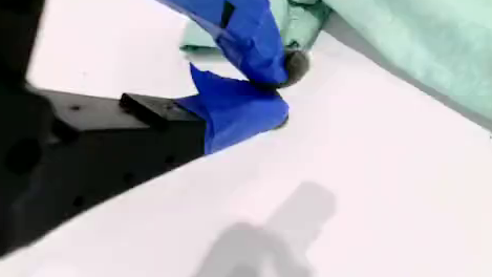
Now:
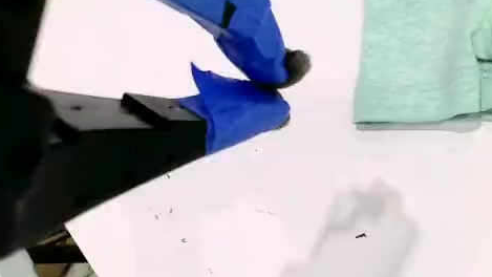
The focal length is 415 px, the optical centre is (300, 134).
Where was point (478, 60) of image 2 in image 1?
[292, 5]
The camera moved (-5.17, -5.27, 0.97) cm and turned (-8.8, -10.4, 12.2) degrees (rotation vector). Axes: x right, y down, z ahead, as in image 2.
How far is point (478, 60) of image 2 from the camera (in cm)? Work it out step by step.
In image 1: (292, 5)
Lens distortion: small
Without the rotation = (292, 5) rotated by (8.8, 10.4, -12.2) degrees = (333, -73)
Shift in x = 333 - 478 = -145 px
Pixels from centre = 333 - 300 = 33 px
Depth = (focal length × move right - pixels from centre × move ahead) / shift = (415 × (-5.17) - 33 × 0.97) / (-145) = (-2145.55 - 32.01) / (-145) = -2177.56 / (-145) = 15.0 cm
